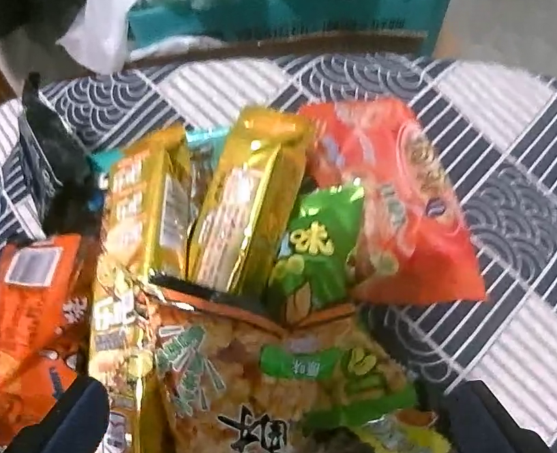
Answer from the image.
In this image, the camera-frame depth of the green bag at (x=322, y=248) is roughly 8.1 in.
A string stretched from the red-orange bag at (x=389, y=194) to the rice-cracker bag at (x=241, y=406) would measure 5.9 in.
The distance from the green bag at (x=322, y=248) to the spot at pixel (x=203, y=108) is 6.2 in.
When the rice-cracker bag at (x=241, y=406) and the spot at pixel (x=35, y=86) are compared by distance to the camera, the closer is the rice-cracker bag at (x=241, y=406).
